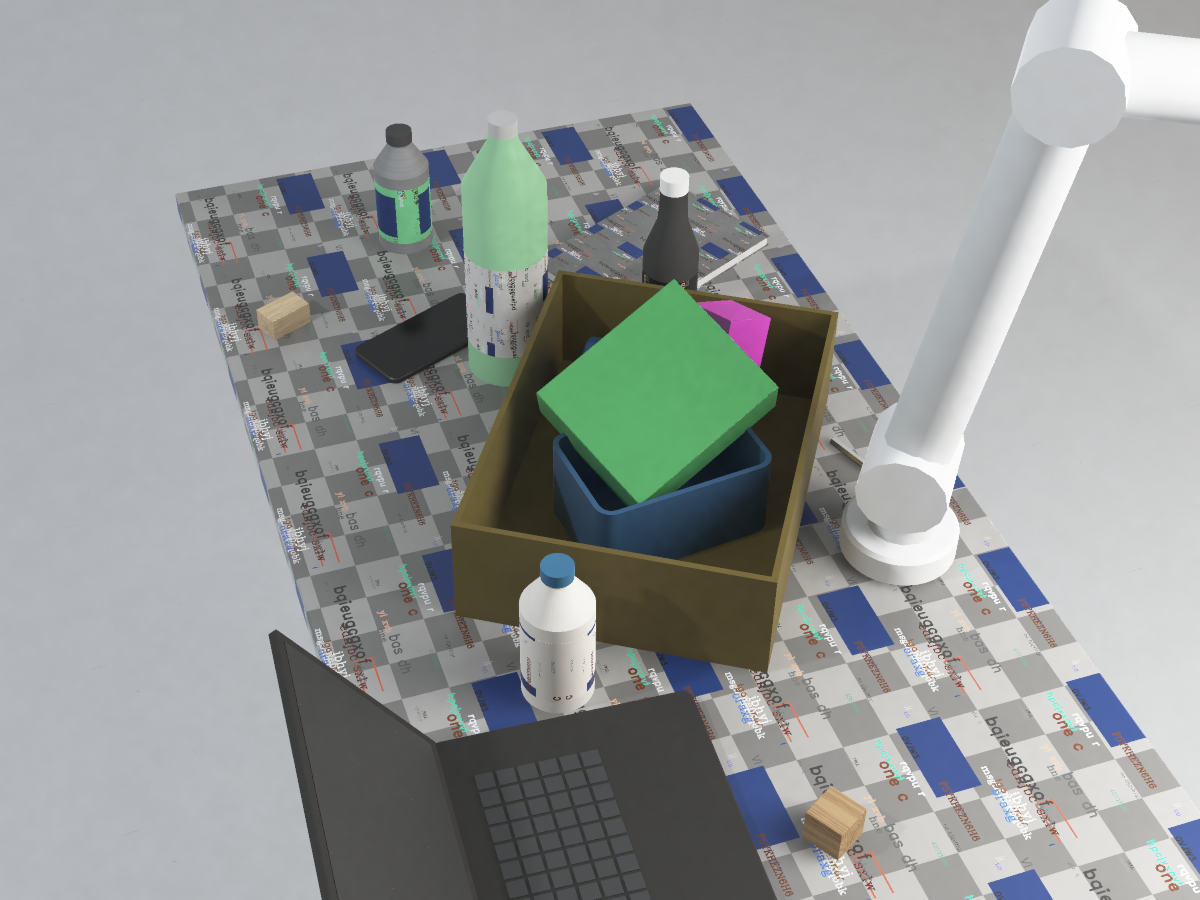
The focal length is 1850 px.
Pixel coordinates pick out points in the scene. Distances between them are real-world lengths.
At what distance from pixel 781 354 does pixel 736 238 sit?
27.7 cm

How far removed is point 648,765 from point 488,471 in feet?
1.092

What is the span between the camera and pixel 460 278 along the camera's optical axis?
2151mm

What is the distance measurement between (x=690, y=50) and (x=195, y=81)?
42.00 inches

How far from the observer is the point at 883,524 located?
1.755 meters

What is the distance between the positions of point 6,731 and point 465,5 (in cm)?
216.7

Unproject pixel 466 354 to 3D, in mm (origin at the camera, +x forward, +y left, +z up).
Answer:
(2048, 148, 106)

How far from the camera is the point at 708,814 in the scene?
1.573 metres

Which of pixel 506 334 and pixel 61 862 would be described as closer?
pixel 506 334

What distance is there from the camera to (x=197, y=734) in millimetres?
2610

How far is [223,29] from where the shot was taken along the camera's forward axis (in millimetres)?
4078

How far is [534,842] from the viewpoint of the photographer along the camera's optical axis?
5.080 ft

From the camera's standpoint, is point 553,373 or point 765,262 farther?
point 765,262

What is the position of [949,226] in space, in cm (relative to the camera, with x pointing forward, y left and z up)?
(355.5, -67.3, 43.0)

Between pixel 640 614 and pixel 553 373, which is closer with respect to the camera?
pixel 640 614

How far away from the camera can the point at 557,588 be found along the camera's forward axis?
1.590 m

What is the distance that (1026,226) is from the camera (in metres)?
1.514
